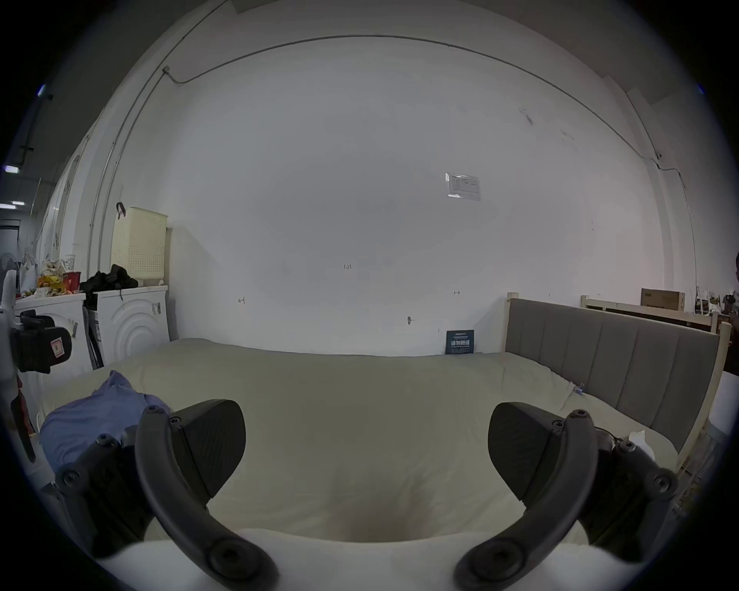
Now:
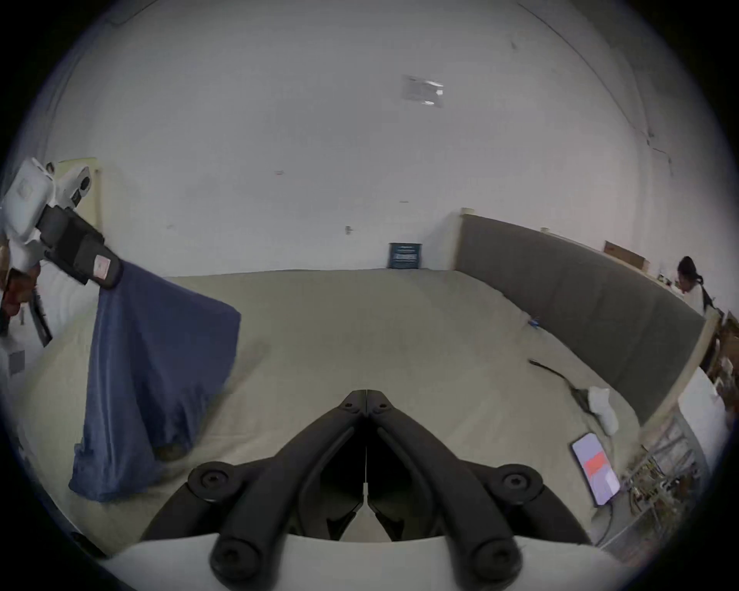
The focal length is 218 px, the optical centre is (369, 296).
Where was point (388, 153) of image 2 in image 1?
[441, 249]
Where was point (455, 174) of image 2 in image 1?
[499, 261]
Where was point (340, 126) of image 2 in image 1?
[399, 226]
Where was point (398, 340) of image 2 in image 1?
[465, 417]
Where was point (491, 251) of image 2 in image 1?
[537, 330]
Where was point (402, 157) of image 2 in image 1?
[453, 252]
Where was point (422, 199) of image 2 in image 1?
[472, 289]
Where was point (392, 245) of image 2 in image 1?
[448, 332]
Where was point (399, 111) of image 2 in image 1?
[447, 209]
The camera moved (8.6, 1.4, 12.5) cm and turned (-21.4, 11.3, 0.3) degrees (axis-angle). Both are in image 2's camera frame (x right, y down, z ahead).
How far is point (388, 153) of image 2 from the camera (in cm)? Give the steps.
Same point in image 1: (441, 249)
Lens distortion: too large to triangulate
Depth by eye ≈ 91.4 cm
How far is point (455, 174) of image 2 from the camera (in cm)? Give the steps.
Same point in image 1: (499, 261)
Lens distortion: too large to triangulate
Depth by eye ≈ 100.7 cm
